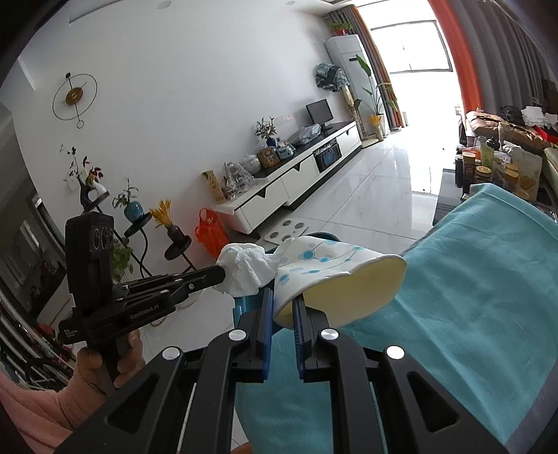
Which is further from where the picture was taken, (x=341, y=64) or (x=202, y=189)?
(x=341, y=64)

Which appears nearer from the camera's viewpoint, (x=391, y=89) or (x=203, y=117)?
(x=203, y=117)

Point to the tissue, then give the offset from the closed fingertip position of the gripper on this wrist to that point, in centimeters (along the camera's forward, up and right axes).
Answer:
(246, 267), offset (8.2, 1.1, -3.6)

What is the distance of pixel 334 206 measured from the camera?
1.705m

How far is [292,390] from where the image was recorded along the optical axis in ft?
0.476

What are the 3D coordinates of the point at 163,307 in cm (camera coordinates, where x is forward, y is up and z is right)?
(15.1, -5.4, -9.6)

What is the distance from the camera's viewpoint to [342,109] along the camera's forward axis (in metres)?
2.589

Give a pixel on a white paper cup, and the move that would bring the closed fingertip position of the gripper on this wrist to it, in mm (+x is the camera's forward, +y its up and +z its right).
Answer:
[335, 276], offset (-15, 18, 29)

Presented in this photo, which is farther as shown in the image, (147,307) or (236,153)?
(236,153)

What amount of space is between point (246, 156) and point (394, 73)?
286.6cm

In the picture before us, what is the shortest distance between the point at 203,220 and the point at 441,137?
310.5 centimetres

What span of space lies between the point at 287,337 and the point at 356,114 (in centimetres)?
311.4

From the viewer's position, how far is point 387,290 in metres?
0.122

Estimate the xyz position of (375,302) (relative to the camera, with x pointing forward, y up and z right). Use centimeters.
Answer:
(12.3, -3.8, 5.9)

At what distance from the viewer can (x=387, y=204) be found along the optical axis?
4.811ft

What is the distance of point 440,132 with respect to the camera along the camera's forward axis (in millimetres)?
2165

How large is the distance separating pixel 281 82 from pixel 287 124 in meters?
0.517

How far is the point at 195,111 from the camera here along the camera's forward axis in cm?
144.0

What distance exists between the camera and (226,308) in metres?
1.304
